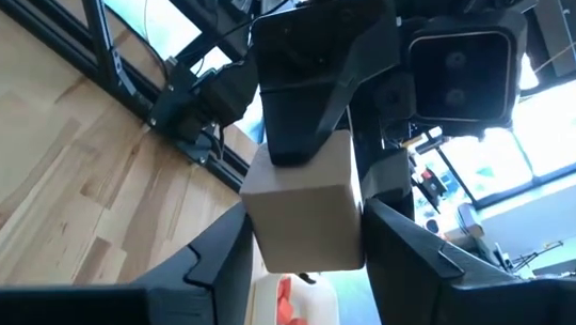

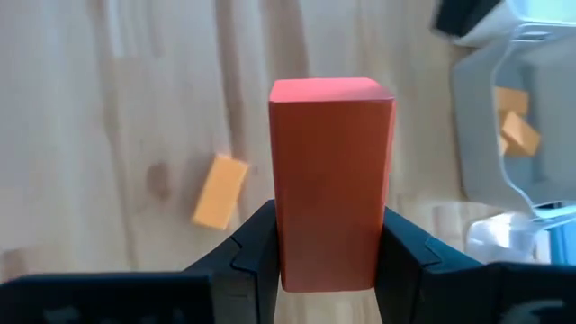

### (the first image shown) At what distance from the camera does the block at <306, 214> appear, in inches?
about 3.6 in

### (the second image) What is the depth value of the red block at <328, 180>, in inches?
about 2.9 in

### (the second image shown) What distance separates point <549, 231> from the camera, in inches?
about 15.1 in

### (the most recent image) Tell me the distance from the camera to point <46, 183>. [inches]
about 8.8 in

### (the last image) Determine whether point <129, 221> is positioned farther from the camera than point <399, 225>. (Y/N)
Y

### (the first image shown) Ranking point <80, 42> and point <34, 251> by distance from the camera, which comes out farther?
point <80, 42>

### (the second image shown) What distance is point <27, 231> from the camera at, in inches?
about 8.6 in

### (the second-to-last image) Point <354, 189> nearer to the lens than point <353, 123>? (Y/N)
Y

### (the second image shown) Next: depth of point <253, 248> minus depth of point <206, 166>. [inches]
about -7.7 in

